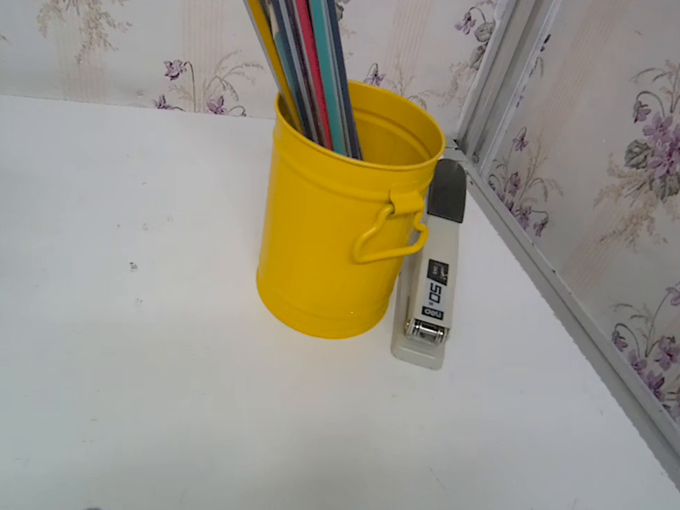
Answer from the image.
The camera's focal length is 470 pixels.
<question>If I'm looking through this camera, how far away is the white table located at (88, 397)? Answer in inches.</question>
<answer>Approx. 9.1 in</answer>
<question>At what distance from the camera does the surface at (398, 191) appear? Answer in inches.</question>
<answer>Approx. 9.3 in</answer>
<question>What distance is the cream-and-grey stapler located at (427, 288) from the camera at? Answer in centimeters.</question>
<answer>Approx. 29.5 cm</answer>
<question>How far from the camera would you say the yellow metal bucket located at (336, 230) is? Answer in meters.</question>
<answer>Approx. 0.248 m</answer>
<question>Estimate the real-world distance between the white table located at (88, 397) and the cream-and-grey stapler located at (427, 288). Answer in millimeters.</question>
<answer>Approx. 197 mm</answer>
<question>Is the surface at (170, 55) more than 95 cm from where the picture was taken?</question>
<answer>Nope</answer>
